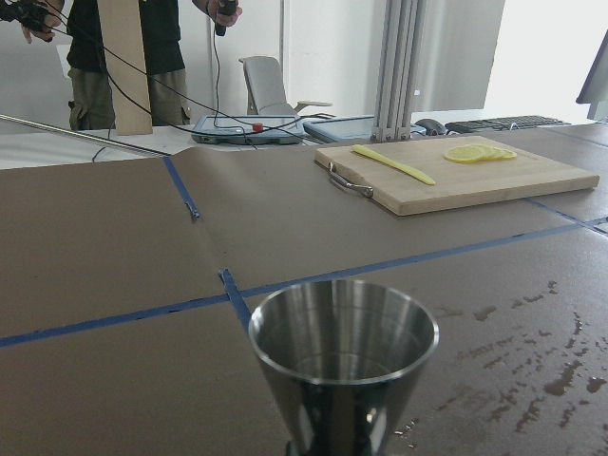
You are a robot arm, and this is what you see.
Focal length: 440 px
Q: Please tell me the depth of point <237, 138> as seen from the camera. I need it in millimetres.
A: 1126 millimetres
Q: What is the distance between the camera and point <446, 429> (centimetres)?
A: 23.9 centimetres
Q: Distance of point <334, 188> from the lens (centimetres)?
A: 57.4 centimetres
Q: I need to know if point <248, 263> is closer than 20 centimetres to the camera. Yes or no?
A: No
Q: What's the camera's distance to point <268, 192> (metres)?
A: 0.556 metres
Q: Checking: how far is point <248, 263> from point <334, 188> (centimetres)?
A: 21.8 centimetres
